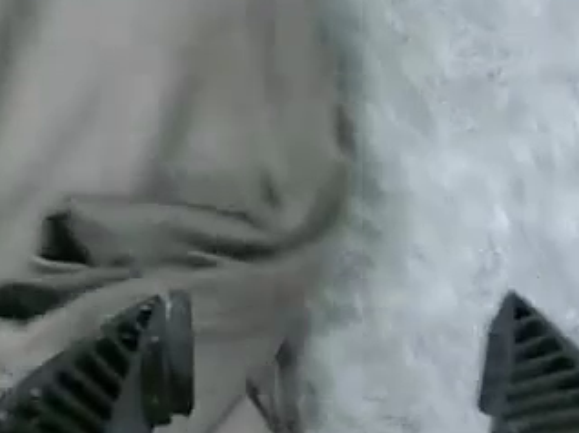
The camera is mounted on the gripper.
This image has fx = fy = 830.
Query: the camera and the spot at (295, 350) more than 0.3 m apart?
Result: no
Query: From the viewpoint of this shot, is the spot at (141, 346) under 0.16 m away?
Result: yes
Query: If I'm looking through this camera, how far away is the spot at (334, 317) in m?
Result: Looks like 0.217 m.
Query: Guess how far the spot at (383, 60) is from the lens. Report lengths in m.
Result: 0.208 m or so.
Query: depth of the spot at (561, 353)
Report lengths in m.
Result: About 0.116 m from the camera.
Query: I want to know how far the spot at (339, 271) is from the camera. Report lengths in m.
Result: About 0.215 m from the camera.
Query: How far is the spot at (161, 395) from me, looking through this camera in m?
Result: The spot at (161, 395) sits about 0.115 m away.
Query: Compute the norm of the vector from the spot at (295, 350) to the spot at (561, 353). Report lengths in m.
Result: Somewhere around 0.109 m.
